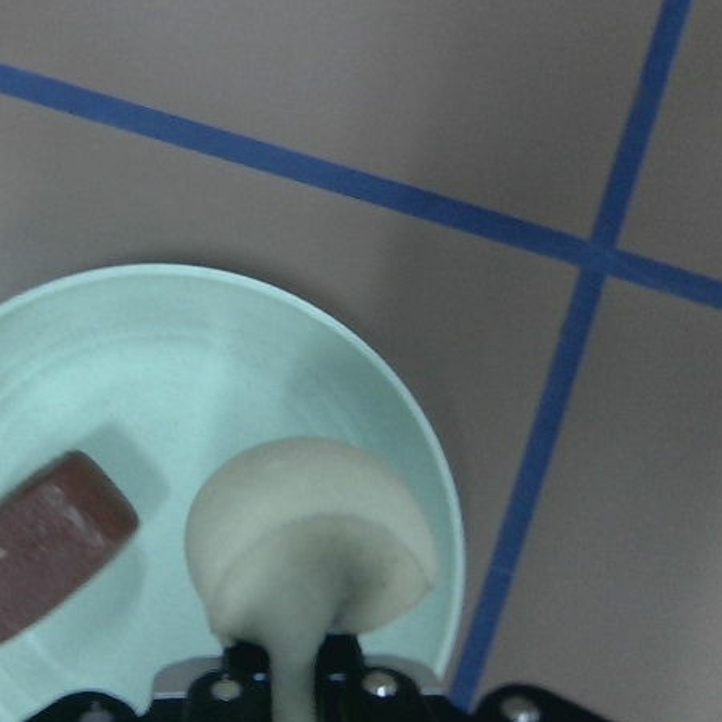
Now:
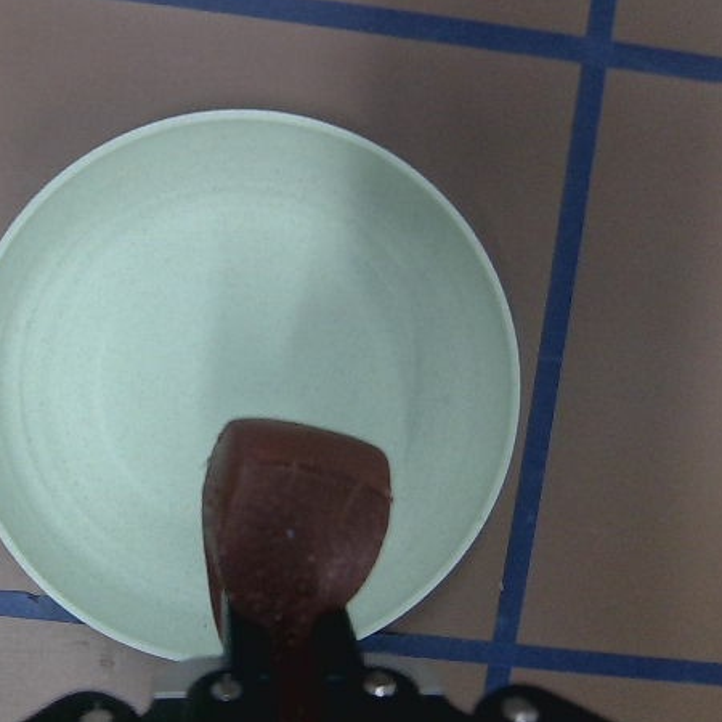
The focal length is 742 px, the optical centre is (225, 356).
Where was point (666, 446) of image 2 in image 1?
[616, 687]
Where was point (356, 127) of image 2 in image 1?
[332, 294]
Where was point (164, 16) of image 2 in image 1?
[148, 148]
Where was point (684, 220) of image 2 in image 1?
[666, 447]
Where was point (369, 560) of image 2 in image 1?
moved
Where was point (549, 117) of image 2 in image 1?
[537, 317]
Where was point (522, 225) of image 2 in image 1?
[493, 425]
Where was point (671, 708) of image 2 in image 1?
out of view
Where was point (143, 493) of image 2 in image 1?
[38, 649]
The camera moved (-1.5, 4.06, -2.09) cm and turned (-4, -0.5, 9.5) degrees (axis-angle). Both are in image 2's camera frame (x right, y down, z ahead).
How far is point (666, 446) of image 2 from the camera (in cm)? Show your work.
In image 1: (616, 687)
Lens distortion: small
With the camera's turn undone = (616, 687) rotated by (4, 0.5, -9.5) degrees = (659, 561)
Parallax in y = 561 - 446 = 115 px
Pixels from centre = 561 - 356 = 205 px
Depth = (focal length * move down - pixels from centre * move ahead) / parallax = (742 * 4.06 - 205 * (-2.09)) / 115 = (3012.52 - (-428.45)) / 115 = 3440.97 / 115 = 29.9 cm
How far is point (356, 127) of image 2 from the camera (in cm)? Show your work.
In image 1: (332, 294)
Lens distortion: small
With the camera's turn undone = (332, 294) rotated by (4, 0.5, -9.5) degrees = (323, 224)
Parallax in y = 224 - 127 = 97 px
Pixels from centre = 224 - 356 = -132 px
Depth = (focal length * move down - pixels from centre * move ahead) / parallax = (742 * 4.06 - (-132) * (-2.09)) / 97 = (3012.52 - 275.88) / 97 = 2736.64 / 97 = 28.2 cm
